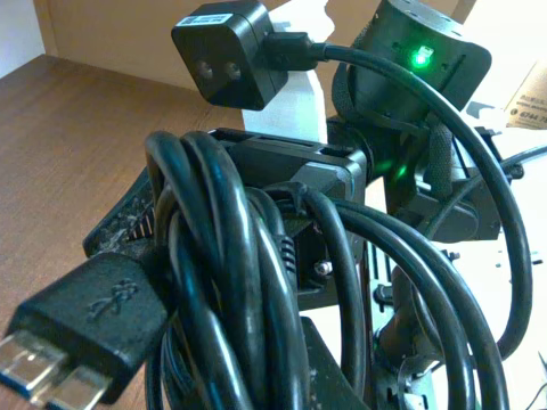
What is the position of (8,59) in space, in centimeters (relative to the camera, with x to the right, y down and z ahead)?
(-53.6, -29.4, 75.6)

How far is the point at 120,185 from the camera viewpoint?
596mm

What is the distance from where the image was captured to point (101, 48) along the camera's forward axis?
835 millimetres

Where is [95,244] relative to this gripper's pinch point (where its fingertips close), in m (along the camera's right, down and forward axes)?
(-0.081, -0.016, 0.072)

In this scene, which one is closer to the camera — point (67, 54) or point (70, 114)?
point (70, 114)

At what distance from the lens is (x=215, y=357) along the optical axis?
0.218ft

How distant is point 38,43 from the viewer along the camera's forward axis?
82.8 cm

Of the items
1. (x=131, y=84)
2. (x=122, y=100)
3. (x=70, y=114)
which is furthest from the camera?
(x=131, y=84)

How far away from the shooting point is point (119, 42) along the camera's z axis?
0.821 metres

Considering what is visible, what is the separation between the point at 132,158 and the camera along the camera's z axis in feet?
2.128

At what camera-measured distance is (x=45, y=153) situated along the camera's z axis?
0.619 m

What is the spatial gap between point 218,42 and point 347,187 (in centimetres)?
8.2

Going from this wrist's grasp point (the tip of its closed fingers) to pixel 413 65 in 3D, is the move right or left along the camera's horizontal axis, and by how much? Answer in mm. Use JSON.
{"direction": "right", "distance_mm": 79}

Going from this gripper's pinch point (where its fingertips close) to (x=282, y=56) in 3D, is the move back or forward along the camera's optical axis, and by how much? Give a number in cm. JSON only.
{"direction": "forward", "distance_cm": 7.1}

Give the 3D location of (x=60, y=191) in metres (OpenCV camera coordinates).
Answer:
(-0.321, -0.020, 0.564)

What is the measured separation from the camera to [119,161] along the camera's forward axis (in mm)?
637

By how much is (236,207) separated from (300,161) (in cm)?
9.1

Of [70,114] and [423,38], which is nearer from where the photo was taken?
[423,38]

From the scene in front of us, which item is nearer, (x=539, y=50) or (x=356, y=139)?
(x=356, y=139)

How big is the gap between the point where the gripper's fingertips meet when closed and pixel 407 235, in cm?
4.6

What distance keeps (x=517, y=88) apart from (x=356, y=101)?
2.615m

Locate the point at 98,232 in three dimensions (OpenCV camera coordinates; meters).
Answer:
(-0.080, 0.013, 0.171)

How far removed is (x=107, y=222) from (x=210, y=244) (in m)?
0.116

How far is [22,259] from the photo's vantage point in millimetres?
472

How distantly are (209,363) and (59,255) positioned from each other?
0.497m

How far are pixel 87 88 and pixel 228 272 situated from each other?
848 mm

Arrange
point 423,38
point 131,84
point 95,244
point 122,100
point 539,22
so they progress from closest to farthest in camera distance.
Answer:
1. point 95,244
2. point 423,38
3. point 122,100
4. point 131,84
5. point 539,22
